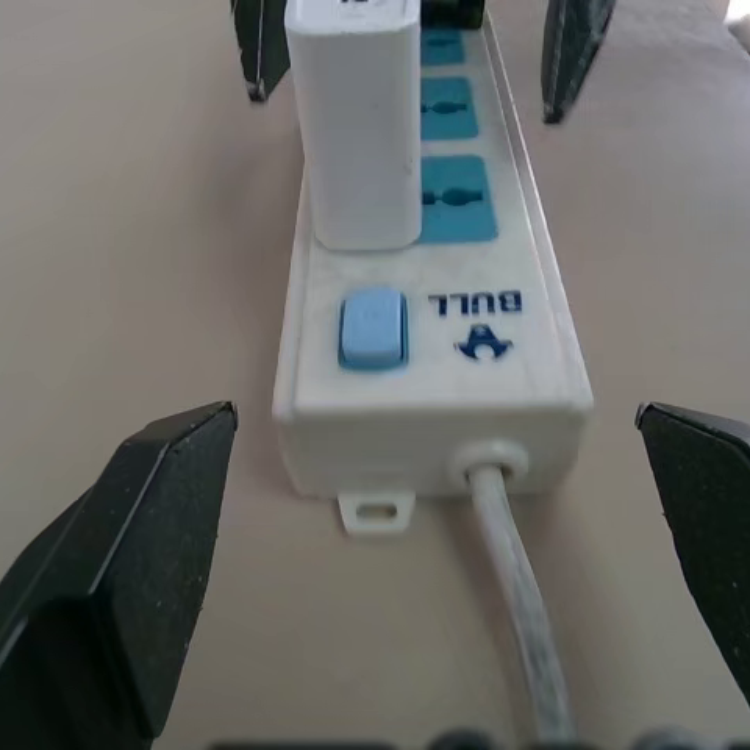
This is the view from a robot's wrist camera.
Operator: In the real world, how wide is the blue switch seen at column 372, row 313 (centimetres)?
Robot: approx. 1.2 centimeters
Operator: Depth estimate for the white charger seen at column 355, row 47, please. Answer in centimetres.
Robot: approx. 10.1 centimeters
